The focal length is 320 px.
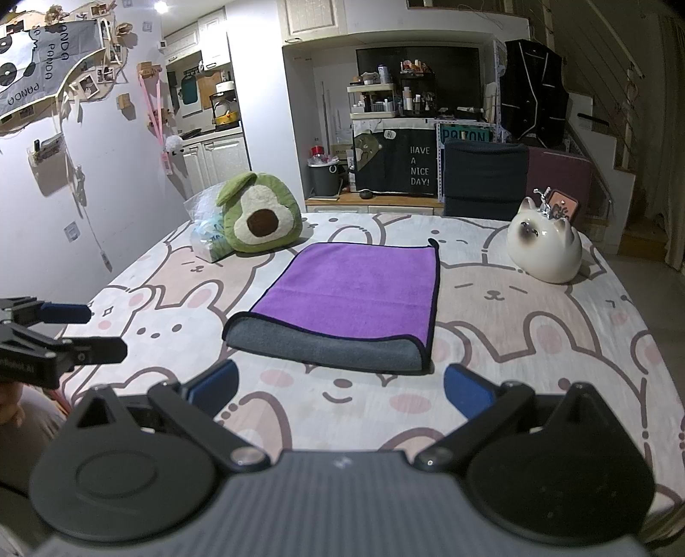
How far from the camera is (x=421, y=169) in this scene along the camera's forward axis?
211.4 centimetres

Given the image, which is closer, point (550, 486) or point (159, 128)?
point (550, 486)

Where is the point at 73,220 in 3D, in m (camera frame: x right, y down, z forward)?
(-0.902, -0.240, 0.763)

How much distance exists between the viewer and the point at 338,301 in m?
0.518

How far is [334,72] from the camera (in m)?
2.142

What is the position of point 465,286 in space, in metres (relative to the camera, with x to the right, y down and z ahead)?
(0.211, -0.008, 0.520)

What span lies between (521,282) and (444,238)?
20.9cm

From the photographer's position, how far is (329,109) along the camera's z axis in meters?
2.344

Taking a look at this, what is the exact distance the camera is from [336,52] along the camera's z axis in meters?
2.029

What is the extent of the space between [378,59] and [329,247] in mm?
2153

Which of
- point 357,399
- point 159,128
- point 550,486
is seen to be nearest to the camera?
point 550,486

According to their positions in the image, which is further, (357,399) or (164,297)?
(164,297)

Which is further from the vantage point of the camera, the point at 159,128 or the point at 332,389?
the point at 159,128

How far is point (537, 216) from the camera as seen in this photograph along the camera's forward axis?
1.641 ft

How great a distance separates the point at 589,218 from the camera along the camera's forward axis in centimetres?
179.3

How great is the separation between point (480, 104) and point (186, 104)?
9.232 ft

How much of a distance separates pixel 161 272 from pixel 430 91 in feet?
6.944

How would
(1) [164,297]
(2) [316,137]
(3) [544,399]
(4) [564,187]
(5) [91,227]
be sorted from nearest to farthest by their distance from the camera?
(3) [544,399] → (1) [164,297] → (5) [91,227] → (4) [564,187] → (2) [316,137]

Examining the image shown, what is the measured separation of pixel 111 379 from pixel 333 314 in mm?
391

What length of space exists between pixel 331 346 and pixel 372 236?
35.5 cm

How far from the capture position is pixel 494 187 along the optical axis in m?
1.209

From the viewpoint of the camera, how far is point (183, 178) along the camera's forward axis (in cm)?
126.3

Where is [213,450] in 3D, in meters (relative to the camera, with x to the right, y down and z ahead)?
(-0.027, 0.034, 0.057)
